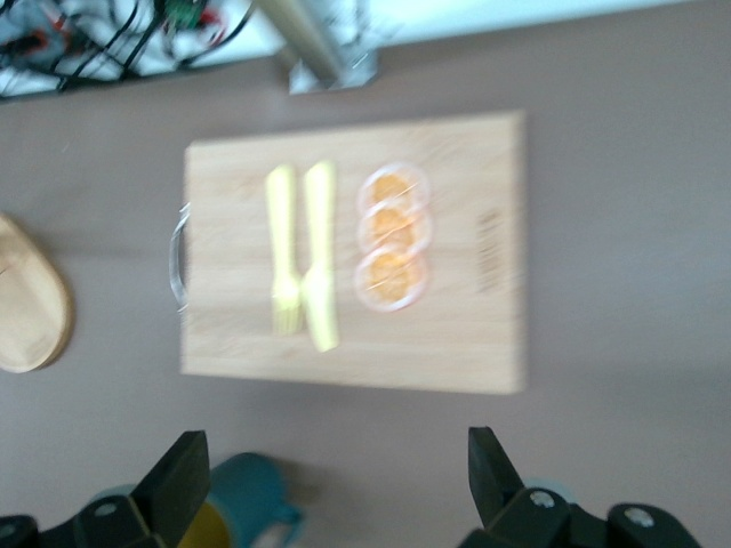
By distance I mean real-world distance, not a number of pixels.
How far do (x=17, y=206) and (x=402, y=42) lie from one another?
19.36 inches

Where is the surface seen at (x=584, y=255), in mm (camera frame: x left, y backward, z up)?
(-182, -371, 17)

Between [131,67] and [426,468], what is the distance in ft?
1.711

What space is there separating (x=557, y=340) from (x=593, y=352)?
2.9 cm

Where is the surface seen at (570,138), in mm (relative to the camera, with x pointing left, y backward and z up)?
(-173, -376, 118)

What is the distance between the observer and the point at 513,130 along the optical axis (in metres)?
0.373

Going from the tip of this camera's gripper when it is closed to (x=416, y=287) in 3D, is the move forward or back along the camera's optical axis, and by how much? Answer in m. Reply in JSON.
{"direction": "forward", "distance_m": 0.222}

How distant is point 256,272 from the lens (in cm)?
42.5

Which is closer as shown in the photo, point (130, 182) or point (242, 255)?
point (242, 255)

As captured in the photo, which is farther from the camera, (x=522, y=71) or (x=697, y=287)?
(x=522, y=71)

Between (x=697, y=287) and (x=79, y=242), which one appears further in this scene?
(x=79, y=242)

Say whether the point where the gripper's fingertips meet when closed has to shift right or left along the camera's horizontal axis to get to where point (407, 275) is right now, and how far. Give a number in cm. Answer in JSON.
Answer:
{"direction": "right", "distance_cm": 4.5}

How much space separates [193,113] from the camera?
1.549 feet

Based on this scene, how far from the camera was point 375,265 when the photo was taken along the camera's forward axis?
0.394m

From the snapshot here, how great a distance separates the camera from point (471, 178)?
1.247 feet

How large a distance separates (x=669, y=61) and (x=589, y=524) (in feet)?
1.309

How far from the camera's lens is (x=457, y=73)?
403 millimetres

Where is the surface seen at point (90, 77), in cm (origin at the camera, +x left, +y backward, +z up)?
(31.8, -50.1, 22.8)

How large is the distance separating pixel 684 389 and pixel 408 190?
27.7 centimetres

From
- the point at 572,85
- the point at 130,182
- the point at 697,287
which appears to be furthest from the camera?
the point at 130,182

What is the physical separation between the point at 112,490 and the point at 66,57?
49.1cm

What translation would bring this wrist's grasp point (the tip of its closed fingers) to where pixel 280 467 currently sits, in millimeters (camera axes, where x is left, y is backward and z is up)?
(76, -270, -129)

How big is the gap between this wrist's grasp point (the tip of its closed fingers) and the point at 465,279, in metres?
0.241

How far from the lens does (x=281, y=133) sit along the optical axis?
443mm

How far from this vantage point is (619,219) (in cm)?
36.5

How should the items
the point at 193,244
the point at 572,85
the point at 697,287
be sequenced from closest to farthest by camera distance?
the point at 697,287, the point at 572,85, the point at 193,244

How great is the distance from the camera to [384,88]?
0.420 m
